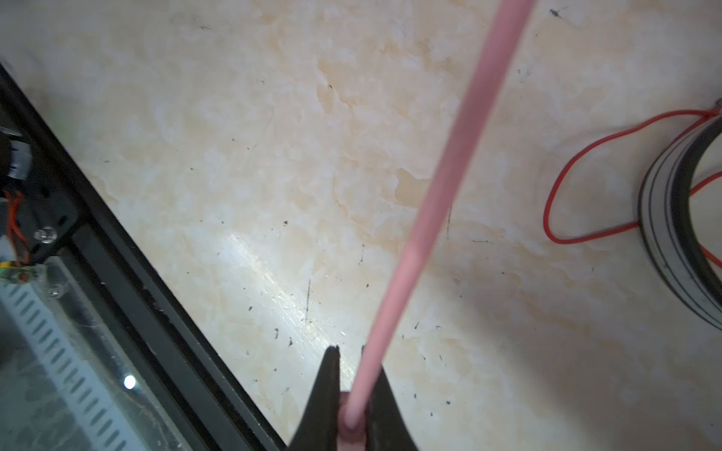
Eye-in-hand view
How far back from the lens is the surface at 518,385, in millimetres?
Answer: approx. 199 mm
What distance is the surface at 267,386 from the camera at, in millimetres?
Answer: approx. 219 mm
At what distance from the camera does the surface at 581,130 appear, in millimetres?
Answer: approx. 212 mm
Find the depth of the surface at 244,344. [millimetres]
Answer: approx. 224 mm
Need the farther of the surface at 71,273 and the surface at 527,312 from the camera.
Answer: the surface at 71,273
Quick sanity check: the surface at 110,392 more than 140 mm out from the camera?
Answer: yes
